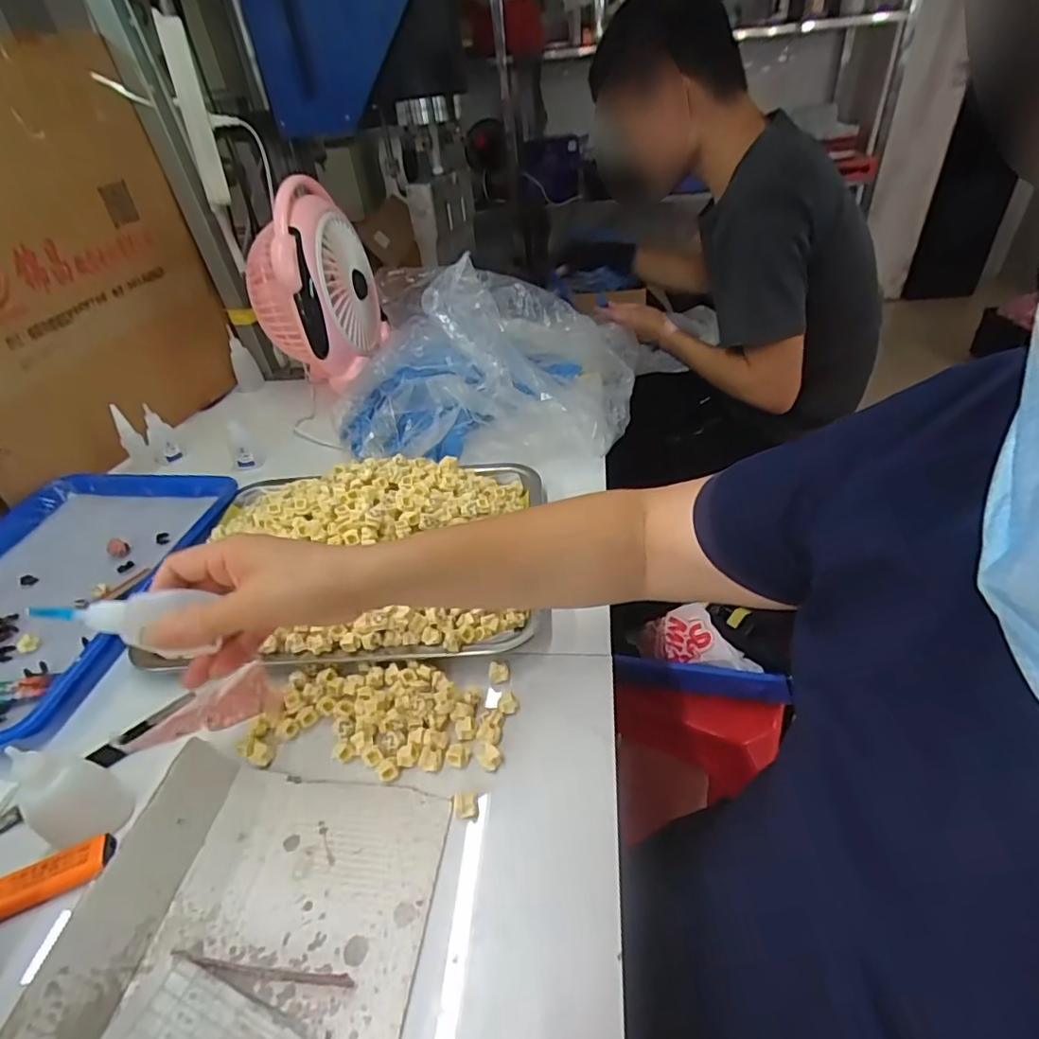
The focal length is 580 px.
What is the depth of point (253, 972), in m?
0.308
